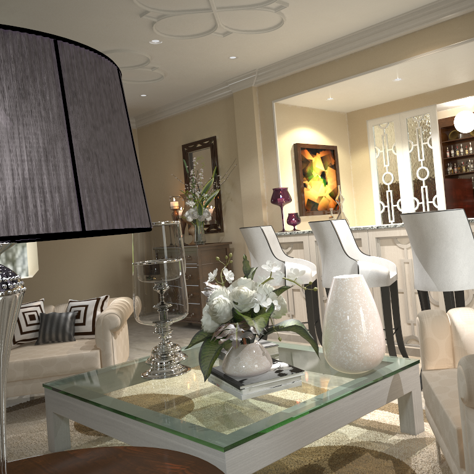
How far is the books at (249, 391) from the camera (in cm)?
218.9
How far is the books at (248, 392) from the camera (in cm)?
218.3
